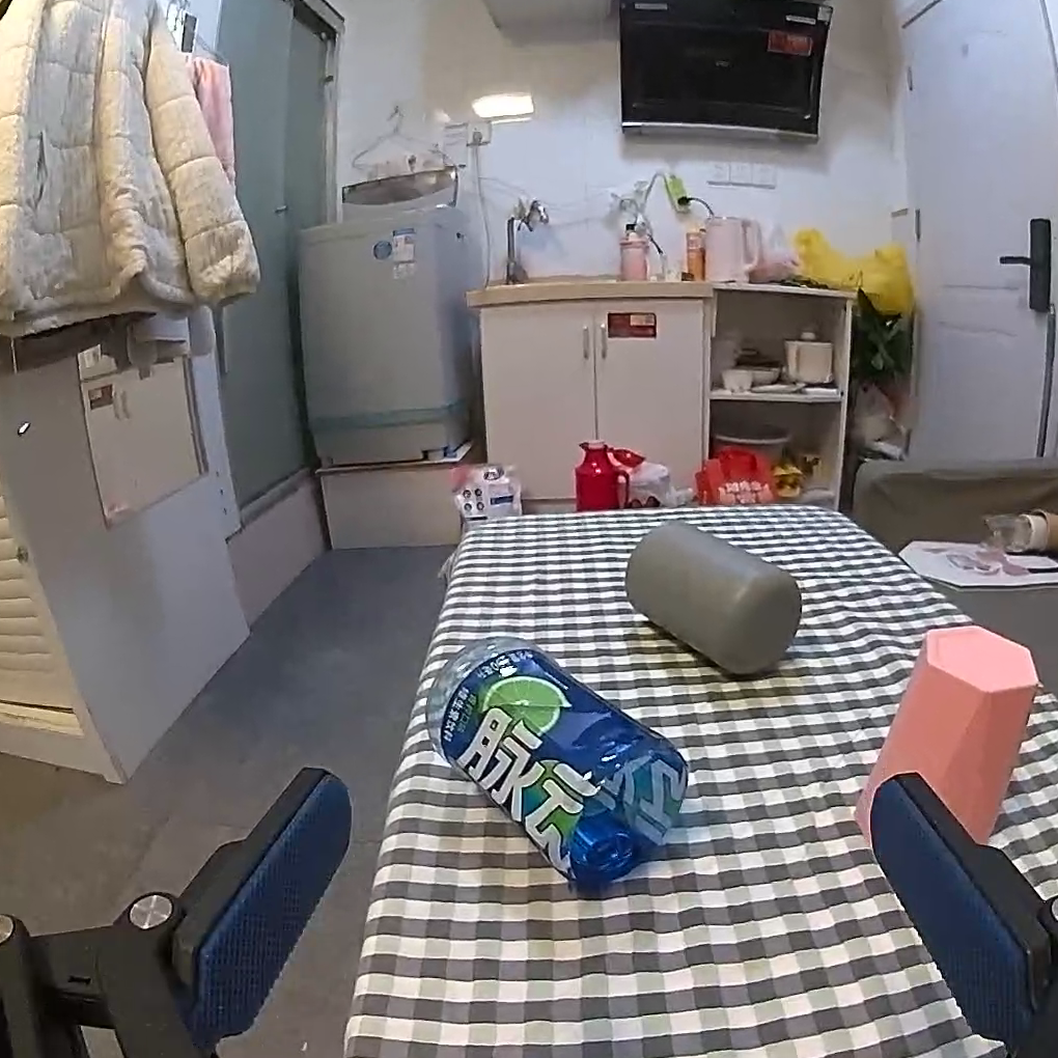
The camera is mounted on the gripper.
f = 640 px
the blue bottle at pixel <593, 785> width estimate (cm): 6.0
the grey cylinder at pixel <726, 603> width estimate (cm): 6.8
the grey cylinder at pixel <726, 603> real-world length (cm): 11.7
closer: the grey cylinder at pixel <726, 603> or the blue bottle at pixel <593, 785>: blue bottle
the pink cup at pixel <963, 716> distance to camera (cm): 20.8
